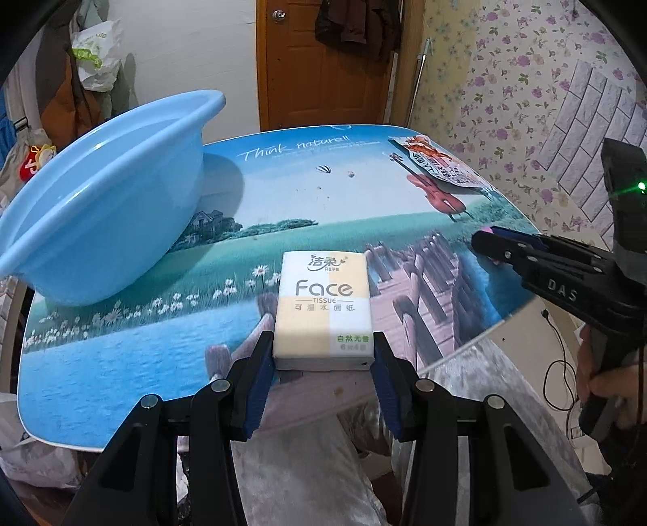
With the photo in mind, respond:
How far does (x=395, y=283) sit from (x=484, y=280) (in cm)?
7.7

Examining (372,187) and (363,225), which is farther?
(372,187)

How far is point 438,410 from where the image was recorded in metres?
0.063

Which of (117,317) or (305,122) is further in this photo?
(305,122)

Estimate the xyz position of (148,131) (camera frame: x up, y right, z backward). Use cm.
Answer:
(16.0, -19.6, -19.4)

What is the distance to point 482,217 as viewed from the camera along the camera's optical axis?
215 mm

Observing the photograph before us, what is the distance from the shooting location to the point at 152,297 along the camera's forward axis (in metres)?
0.140

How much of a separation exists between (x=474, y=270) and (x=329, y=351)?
0.137m

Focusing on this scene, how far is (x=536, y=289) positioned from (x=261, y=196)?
22.0 centimetres

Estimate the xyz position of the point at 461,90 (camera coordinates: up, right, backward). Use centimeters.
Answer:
(99.7, 75.3, -91.2)

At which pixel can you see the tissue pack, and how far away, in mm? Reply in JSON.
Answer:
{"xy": [324, 312], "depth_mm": 115}

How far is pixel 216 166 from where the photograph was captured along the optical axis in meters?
0.251

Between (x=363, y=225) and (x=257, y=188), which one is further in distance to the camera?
(x=257, y=188)

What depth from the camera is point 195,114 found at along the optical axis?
10.1 centimetres

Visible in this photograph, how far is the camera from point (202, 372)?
0.376 feet

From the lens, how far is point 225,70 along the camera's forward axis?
0.975 metres

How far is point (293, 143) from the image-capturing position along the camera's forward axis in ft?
0.959

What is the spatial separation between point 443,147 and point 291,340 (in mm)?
1563
